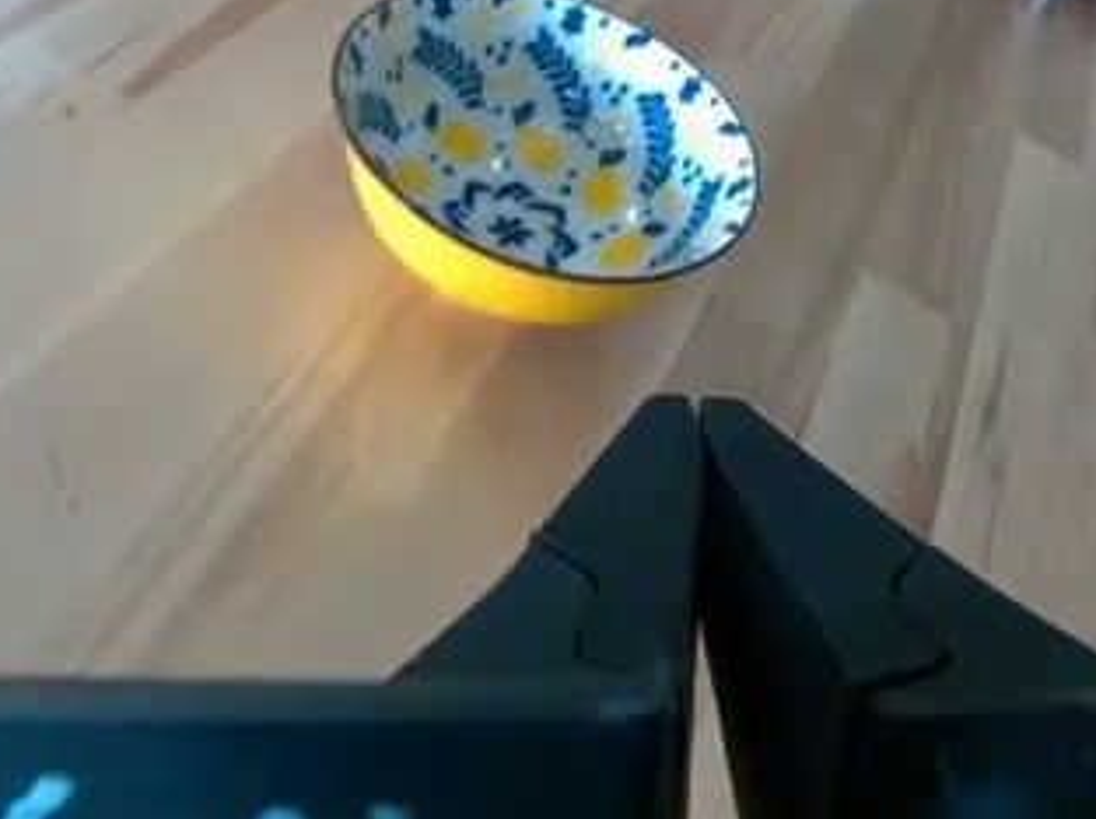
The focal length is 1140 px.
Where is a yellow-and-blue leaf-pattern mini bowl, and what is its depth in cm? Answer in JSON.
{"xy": [555, 176], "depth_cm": 35.9}
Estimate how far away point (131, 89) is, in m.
0.34
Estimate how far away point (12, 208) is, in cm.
29.8
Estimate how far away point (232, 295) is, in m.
0.30
